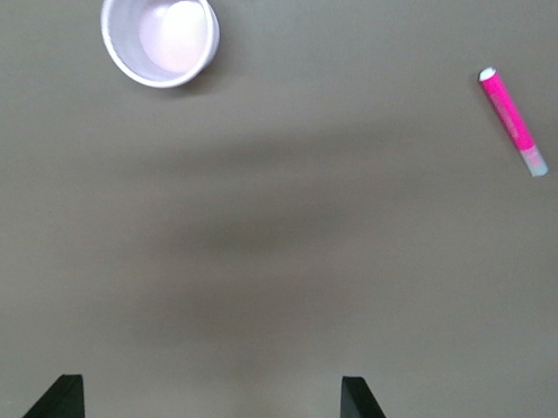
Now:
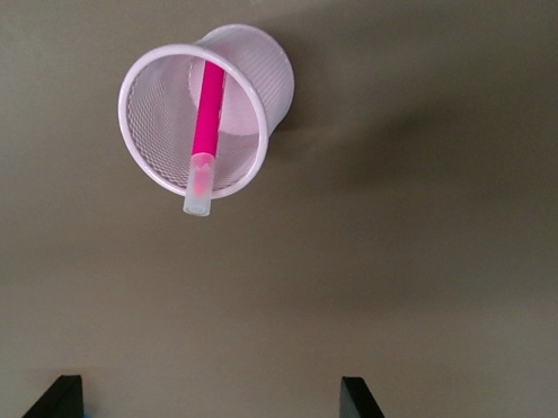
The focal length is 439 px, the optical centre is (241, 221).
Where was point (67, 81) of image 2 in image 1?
[29, 3]
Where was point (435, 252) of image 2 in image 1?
[300, 180]
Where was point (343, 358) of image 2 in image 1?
[224, 280]
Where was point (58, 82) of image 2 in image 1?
[19, 3]
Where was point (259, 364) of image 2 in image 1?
[150, 291]
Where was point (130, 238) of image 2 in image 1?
[51, 157]
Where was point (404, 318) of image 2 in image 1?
[274, 238]
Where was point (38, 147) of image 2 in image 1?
out of view
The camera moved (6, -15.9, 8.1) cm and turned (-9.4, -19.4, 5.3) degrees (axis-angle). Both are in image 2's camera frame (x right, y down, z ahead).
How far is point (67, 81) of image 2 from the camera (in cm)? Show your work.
Same point in image 1: (29, 3)
Lens distortion: small
Corrected for the turn = (29, 3) rotated by (9.4, 19.4, -5.3) degrees = (160, -51)
Parallax in y = -51 − 81 = -132 px
Pixels from centre = -51 − 221 = -272 px
Depth = (focal length × move down − pixels from centre × move ahead) ÷ parallax = (439 × (-15.9) − (-272) × 8.1) ÷ (-132) = (-6980.1 − (-2203.2)) ÷ (-132) = -4776.9 ÷ (-132) = 36.2 cm
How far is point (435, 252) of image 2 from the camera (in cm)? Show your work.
Same point in image 1: (300, 180)
Lens distortion: small
Corrected for the turn = (300, 180) rotated by (9.4, 19.4, -5.3) degrees = (462, 82)
Parallax in y = 82 − 252 = -170 px
Pixels from centre = 82 − 221 = -139 px
Depth = (focal length × move down − pixels from centre × move ahead) ÷ parallax = (439 × (-15.9) − (-139) × 8.1) ÷ (-170) = (-6980.1 − (-1125.9)) ÷ (-170) = -5854.2 ÷ (-170) = 34.4 cm
